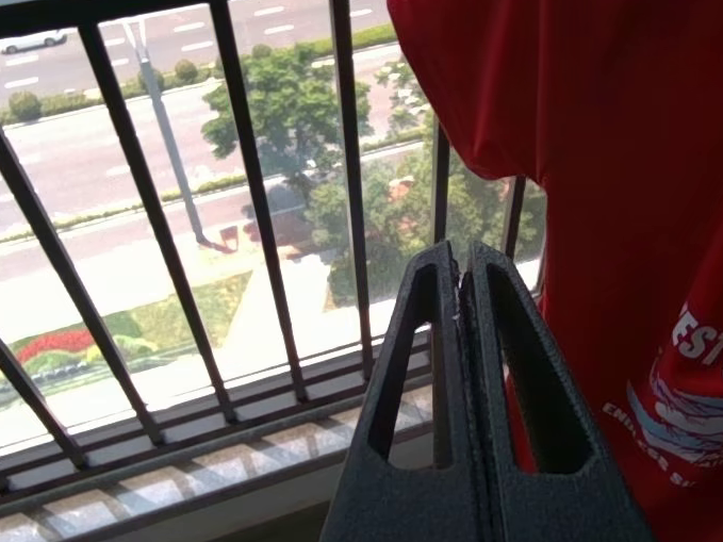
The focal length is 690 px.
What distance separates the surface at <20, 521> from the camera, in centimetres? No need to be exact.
113 centimetres
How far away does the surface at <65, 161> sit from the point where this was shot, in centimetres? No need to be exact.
79 centimetres
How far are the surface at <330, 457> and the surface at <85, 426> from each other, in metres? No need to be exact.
0.40 metres
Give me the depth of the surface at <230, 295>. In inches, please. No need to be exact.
40 inches
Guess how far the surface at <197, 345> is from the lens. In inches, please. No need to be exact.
42 inches
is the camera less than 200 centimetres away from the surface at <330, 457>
yes
